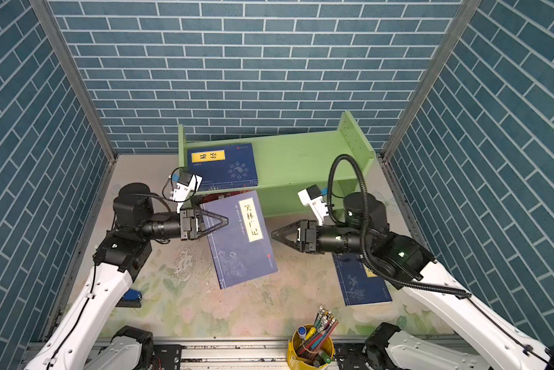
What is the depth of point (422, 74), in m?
1.00
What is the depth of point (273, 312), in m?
0.83
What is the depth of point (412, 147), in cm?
111.3
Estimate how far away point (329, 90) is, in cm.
104.9
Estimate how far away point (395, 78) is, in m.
1.02
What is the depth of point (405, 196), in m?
1.17
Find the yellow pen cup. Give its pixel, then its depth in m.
(310, 349), 0.690 m
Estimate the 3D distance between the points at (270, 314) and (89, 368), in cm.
48.3
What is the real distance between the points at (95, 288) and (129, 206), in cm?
14.3
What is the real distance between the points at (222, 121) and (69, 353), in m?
0.90
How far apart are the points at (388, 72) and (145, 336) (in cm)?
108.1
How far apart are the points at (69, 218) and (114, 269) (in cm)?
60.4
